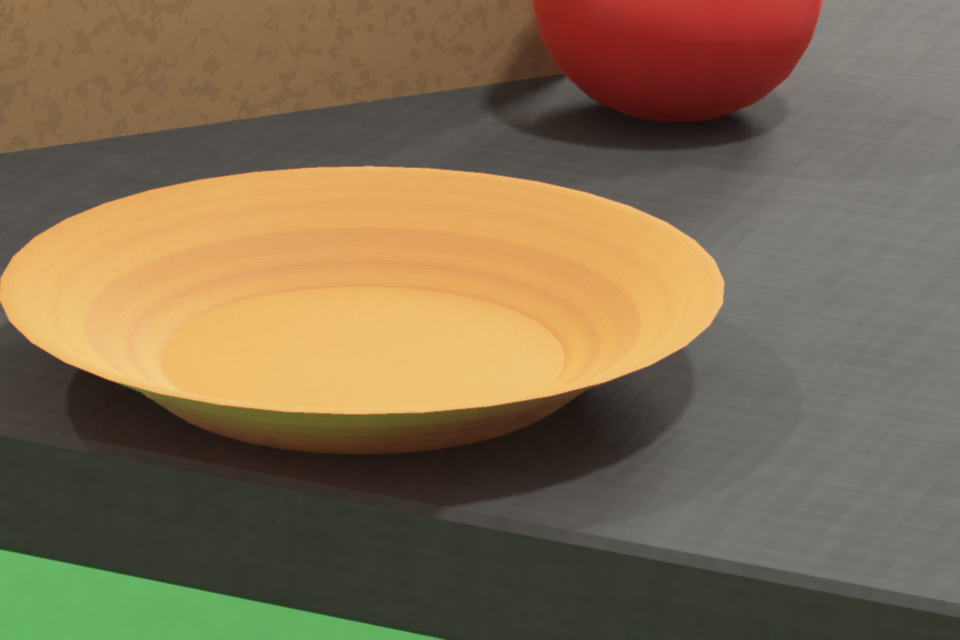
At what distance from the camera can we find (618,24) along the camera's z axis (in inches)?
40.20

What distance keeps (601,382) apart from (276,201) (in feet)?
0.483

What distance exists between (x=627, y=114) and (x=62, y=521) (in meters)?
0.260

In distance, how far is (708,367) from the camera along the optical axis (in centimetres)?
88.6

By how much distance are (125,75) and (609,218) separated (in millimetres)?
174

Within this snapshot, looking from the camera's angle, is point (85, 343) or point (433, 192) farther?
point (433, 192)

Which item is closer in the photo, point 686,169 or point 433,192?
point 433,192

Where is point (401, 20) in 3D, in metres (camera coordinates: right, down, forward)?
(-0.021, -0.081, 1.069)

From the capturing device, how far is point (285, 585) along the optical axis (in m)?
0.831

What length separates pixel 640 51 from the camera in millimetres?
1022

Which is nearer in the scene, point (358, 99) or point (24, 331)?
point (24, 331)

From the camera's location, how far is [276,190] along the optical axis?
0.940 meters

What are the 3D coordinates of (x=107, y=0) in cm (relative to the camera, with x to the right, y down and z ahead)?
(-9.7, -8.3, 102.7)

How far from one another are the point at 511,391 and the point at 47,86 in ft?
0.718

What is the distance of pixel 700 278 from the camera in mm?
879

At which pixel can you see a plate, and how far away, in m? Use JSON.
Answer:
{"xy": [362, 302], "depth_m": 0.912}

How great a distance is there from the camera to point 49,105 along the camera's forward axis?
102.9 cm

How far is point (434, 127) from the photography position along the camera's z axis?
1.051 metres
